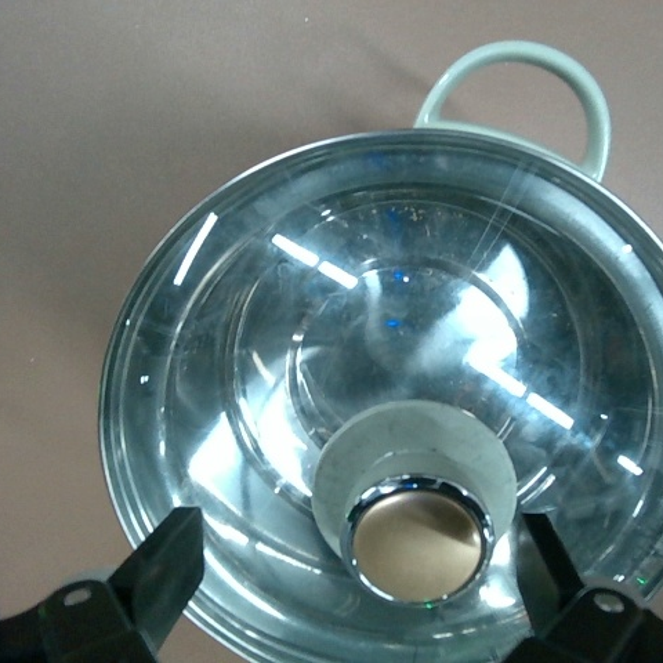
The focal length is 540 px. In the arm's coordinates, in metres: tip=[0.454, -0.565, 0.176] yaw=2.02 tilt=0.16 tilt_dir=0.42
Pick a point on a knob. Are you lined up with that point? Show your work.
Knob: at (417, 531)
Where the gripper would land: (361, 539)
Offset right in the image ≈ 0.017 m
Offset up in the image ≈ 0.013 m
Image right, in the arm's axes = (cos(yaw), sin(yaw)) = (cos(2.02), sin(2.02)) = (-0.434, 0.901)
Image up, in the arm's axes = (-sin(yaw), cos(yaw)) = (-0.901, -0.434)
Move = offset right * image right + offset up * image up = 0.017 * (-0.434, 0.901) + 0.013 * (-0.901, -0.434) = (-0.019, 0.010) m
Goal = tip + move = (0.454, -0.565) + (-0.019, 0.010) = (0.435, -0.555) m
Length of the move = sqrt((-0.019)^2 + 0.010^2) = 0.021 m
Lined up (within 0.02 m)? 0.021 >= 0.02, so no
